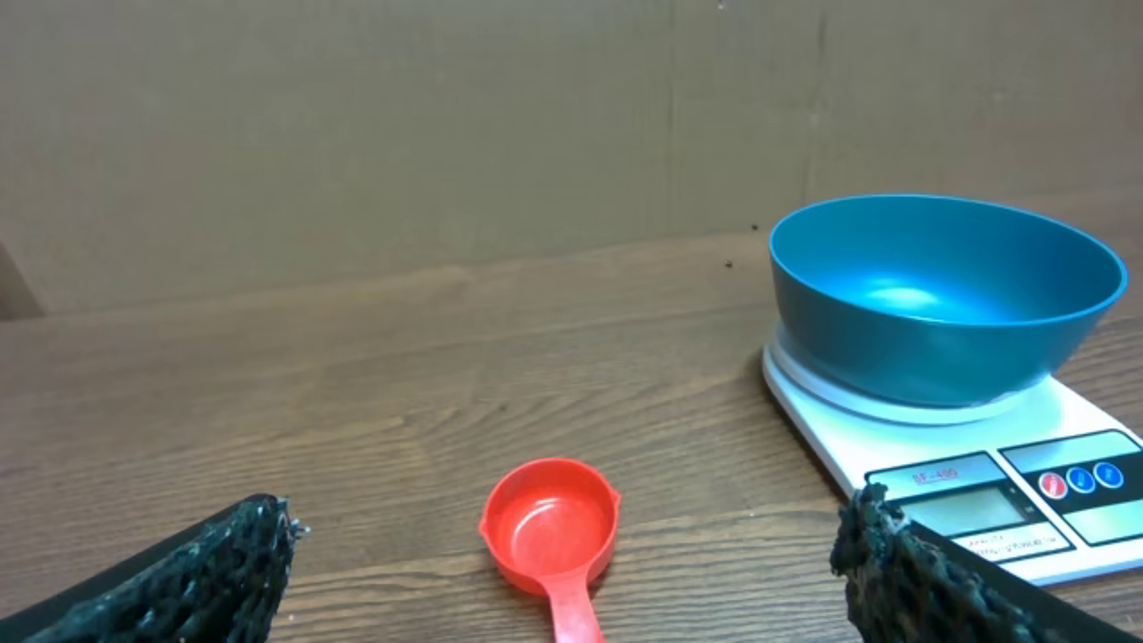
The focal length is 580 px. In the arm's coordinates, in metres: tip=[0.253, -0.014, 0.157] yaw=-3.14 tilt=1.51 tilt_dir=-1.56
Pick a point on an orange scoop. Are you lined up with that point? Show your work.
Orange scoop: at (550, 524)
Where the gripper would land if it went straight down: below the image
Offset right in the image: about -0.024 m
Offset up in the image: about 0.141 m
Image right, in the arm's axes = (cos(yaw), sin(yaw)) = (cos(-3.14), sin(-3.14)) = (-1.000, -0.002)
Image up, in the arm's axes = (-sin(yaw), cos(yaw)) = (0.002, -1.000)
Move = offset right * image right + offset up * image up = -0.024 * (-1.000, -0.002) + 0.141 * (0.002, -1.000) = (0.024, -0.141) m
New position = tip + move = (0.253, -0.014) + (0.024, -0.141) = (0.277, -0.155) m
Distance to move = sqrt(0.024^2 + (-0.141)^2) = 0.143 m
Lined up (within 0.02 m)? 0.143 >= 0.02, so no
